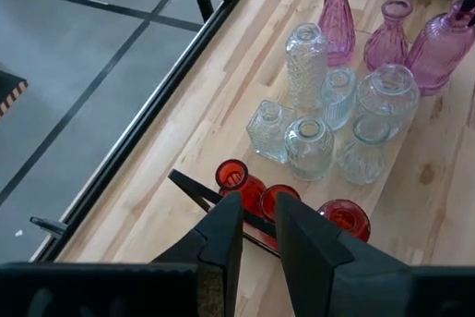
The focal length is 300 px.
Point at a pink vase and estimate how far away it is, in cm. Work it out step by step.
Position in the image: (445, 39)
Endpoints: (421, 32), (460, 59)
Size in the image = √((460 − 421)² + (59 − 32)²) = 47 px
Physical size ≈ 6.0 cm
Distance = focal length × physical size ÷ size in the image = 300 × 6.0 ÷ 47 = 38.3 cm
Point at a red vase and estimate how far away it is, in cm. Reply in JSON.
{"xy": [340, 211], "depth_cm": 26.7}
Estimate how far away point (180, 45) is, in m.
2.00
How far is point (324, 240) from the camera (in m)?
0.07
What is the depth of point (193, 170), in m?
0.52
